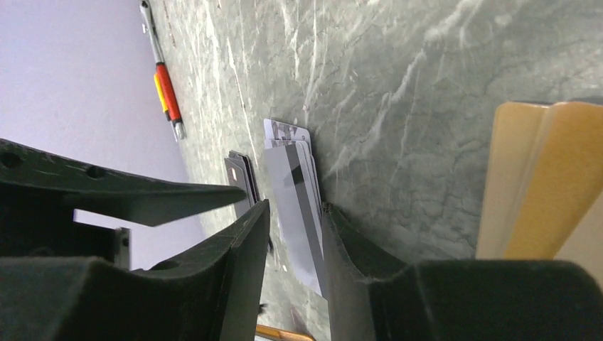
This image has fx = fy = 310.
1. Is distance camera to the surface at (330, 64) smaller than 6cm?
No.
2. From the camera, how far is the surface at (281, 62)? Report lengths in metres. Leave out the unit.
0.156
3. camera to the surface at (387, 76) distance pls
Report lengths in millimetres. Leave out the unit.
97
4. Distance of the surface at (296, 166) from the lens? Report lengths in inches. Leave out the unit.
6.3
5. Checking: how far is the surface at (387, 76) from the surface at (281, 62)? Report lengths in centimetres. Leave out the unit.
7.4
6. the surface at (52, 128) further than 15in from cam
Yes.
